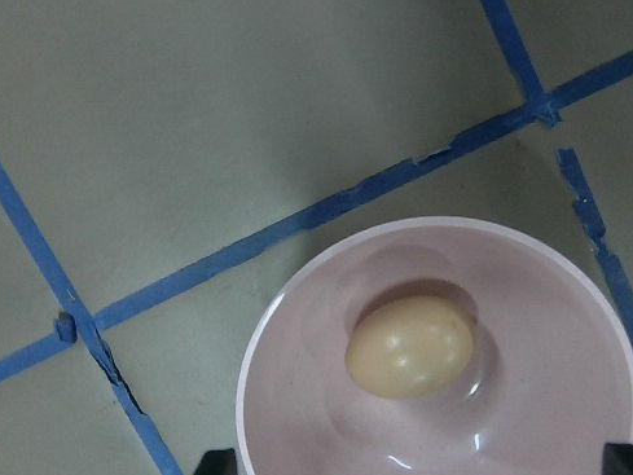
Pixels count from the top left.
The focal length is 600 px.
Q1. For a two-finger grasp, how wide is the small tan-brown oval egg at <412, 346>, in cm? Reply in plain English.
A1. The width of the small tan-brown oval egg at <412, 346> is 5.2 cm.

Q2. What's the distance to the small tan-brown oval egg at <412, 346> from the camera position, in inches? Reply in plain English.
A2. Relative to the camera, the small tan-brown oval egg at <412, 346> sits at a depth of 9.7 in.

